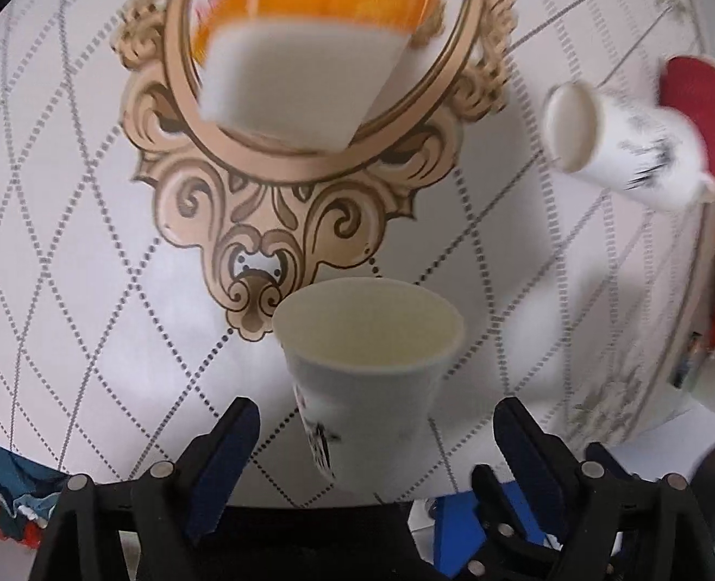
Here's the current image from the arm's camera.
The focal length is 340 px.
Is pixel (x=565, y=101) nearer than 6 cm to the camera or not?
no
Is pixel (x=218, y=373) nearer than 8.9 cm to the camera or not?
no
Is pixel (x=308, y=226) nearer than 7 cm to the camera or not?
no
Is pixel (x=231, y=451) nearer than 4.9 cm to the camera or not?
no
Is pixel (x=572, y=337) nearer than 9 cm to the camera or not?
no
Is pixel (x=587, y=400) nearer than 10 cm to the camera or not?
no
